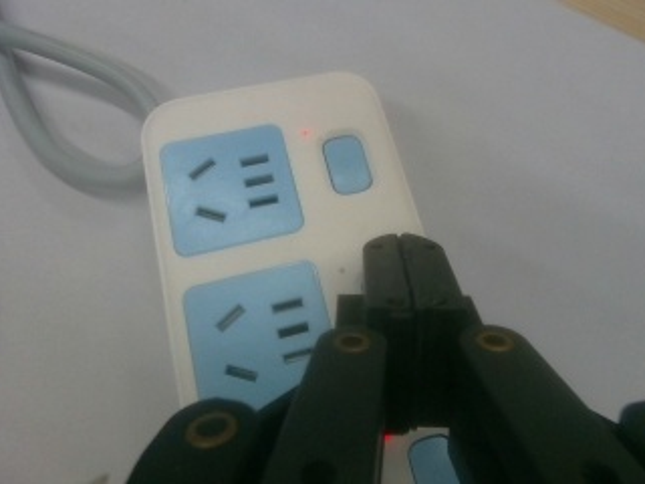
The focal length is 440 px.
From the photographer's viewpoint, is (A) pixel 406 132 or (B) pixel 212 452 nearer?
(B) pixel 212 452

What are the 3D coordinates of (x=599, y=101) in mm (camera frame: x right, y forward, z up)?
(113, 168, 57)

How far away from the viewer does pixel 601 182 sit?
157 millimetres

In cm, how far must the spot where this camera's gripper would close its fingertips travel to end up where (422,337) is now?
3.6

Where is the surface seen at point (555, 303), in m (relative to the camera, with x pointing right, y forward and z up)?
(0.080, 0.143, -0.021)

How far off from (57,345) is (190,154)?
7.1cm

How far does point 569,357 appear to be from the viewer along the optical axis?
138mm

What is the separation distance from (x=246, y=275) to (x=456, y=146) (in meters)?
0.095

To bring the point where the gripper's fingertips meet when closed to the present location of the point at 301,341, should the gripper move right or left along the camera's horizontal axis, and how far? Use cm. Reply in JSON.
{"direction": "left", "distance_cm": 2.4}

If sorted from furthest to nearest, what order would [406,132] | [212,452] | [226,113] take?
1. [406,132]
2. [226,113]
3. [212,452]

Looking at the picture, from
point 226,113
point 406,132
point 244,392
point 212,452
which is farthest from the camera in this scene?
point 406,132

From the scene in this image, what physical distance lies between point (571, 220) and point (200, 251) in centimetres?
12.8

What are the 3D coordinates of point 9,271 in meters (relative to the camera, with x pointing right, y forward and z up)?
(-0.098, 0.144, -0.009)

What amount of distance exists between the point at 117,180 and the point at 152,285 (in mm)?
37

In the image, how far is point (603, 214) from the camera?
6.03 inches

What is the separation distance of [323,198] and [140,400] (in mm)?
80

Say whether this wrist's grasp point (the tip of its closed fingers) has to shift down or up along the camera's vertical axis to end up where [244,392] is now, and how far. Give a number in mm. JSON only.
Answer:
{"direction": "down", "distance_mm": 27}

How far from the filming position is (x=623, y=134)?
0.164 meters

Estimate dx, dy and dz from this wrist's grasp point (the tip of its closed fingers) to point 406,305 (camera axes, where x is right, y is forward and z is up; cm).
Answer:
(-0.3, -3.4, -0.3)

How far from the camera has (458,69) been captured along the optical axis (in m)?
0.171

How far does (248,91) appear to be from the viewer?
13.2 centimetres

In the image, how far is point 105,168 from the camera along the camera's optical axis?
152 mm

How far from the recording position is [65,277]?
0.144m

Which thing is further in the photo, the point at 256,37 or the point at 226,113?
the point at 256,37

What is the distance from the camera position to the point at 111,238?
14.8cm

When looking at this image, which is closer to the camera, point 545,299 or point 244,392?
point 244,392
